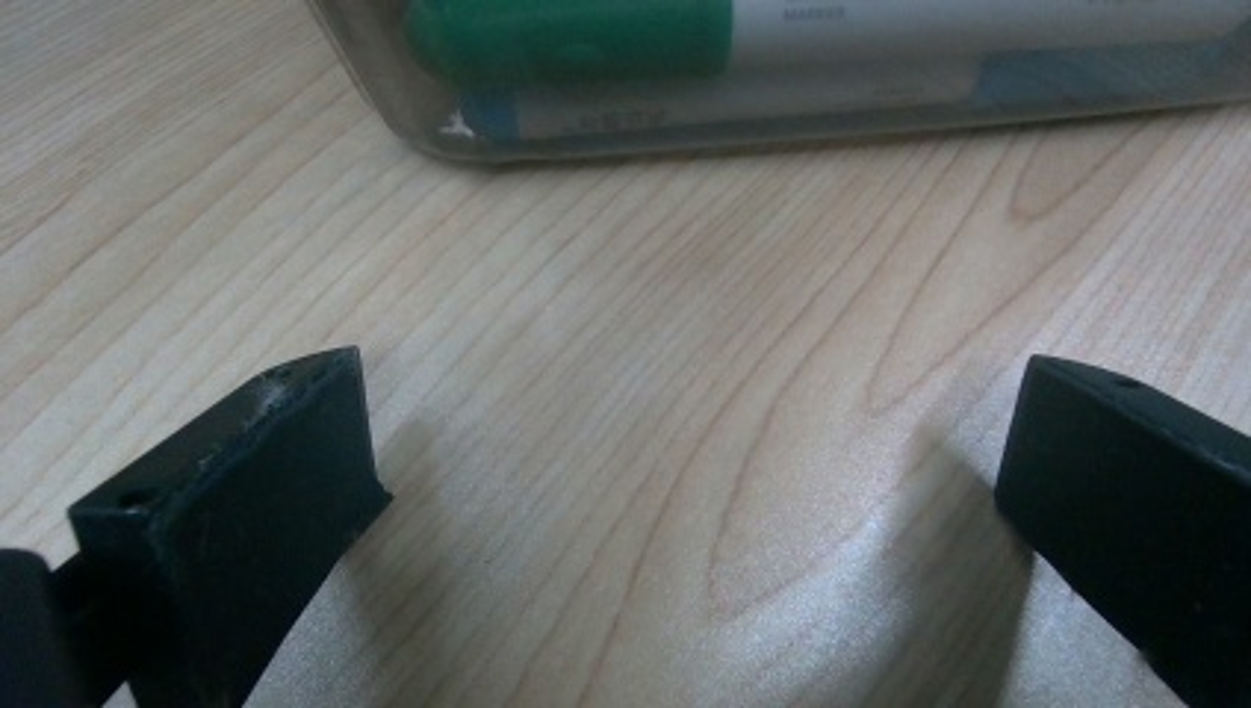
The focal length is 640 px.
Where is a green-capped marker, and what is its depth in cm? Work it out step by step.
Position in the image: (570, 36)
Opposite edges: (414, 45), (730, 45)
Size in pixels = 730 - 414 = 316 px
True size ~ 4.8 cm
Depth = focal length * true size / size in pixels = 640 * 4.8 / 316 = 9.7 cm
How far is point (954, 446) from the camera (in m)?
0.102
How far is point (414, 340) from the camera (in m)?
0.109
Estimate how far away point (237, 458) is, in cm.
6.1
